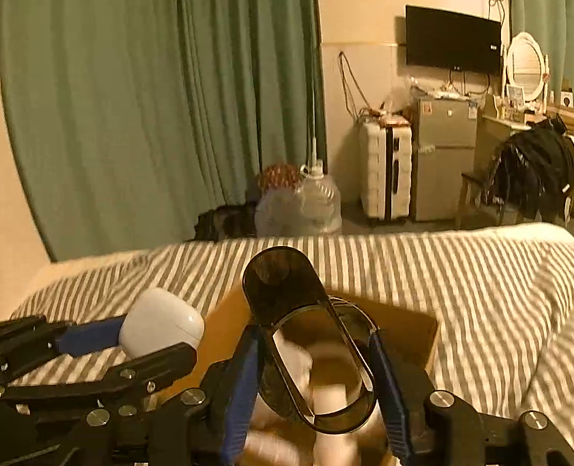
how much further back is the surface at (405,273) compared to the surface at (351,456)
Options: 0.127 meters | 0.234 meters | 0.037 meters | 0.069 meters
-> 0.234 meters
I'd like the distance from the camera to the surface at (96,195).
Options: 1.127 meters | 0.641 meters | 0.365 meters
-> 1.127 meters
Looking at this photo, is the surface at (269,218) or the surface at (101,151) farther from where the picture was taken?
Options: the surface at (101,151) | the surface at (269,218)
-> the surface at (269,218)
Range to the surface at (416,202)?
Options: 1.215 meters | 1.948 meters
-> 1.948 meters
